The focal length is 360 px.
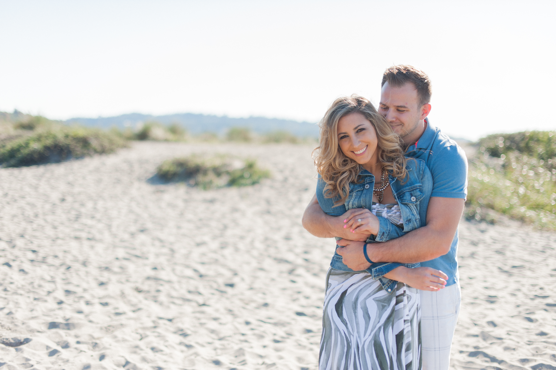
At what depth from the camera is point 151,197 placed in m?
8.92

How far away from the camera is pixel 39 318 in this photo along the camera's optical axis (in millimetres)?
3725

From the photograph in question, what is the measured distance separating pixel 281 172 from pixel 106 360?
26.6 feet

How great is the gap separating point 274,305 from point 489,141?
1117cm

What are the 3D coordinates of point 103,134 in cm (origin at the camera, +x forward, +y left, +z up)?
(1320, 636, 185)

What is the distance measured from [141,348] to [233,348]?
869 mm

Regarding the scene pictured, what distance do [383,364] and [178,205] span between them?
7335 millimetres

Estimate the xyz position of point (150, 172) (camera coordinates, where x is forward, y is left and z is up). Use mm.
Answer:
(10711, 3763, 380)

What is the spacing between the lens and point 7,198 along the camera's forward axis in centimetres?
771

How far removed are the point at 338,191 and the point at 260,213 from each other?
6444mm

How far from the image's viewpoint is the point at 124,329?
3.75 metres

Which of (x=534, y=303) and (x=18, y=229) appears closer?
(x=534, y=303)

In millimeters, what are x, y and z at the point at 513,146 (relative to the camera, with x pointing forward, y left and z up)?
(11586, -7530, 1244)

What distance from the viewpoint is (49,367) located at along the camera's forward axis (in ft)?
9.86

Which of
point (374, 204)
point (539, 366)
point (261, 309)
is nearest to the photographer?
point (374, 204)

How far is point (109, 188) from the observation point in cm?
918

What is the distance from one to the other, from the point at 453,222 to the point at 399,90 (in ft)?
2.25

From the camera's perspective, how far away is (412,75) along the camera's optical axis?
180 cm

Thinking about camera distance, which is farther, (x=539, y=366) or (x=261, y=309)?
(x=261, y=309)

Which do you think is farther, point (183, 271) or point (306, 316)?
point (183, 271)

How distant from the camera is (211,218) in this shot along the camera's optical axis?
7848 millimetres

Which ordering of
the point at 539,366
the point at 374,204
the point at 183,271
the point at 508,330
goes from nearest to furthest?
the point at 374,204, the point at 539,366, the point at 508,330, the point at 183,271

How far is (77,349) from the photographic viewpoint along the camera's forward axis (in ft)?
10.8
